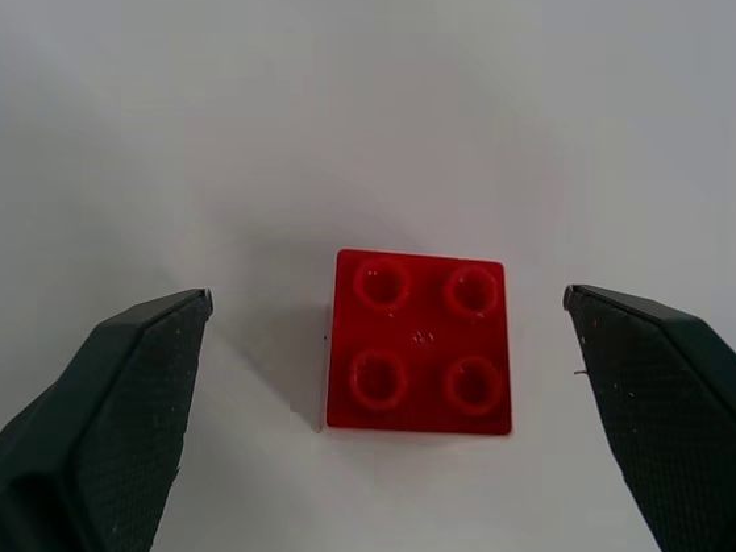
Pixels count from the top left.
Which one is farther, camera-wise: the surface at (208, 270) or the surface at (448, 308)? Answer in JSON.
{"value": "surface at (208, 270)"}

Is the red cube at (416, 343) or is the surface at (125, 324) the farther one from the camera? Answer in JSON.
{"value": "red cube at (416, 343)"}

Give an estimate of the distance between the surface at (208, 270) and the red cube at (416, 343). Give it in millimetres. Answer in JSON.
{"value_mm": 61}

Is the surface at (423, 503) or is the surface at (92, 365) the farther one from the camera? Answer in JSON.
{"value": "surface at (423, 503)"}

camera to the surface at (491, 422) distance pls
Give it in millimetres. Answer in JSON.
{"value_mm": 93}

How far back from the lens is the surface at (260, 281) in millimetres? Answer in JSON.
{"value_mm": 131}

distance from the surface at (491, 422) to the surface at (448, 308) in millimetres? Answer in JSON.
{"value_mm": 22}

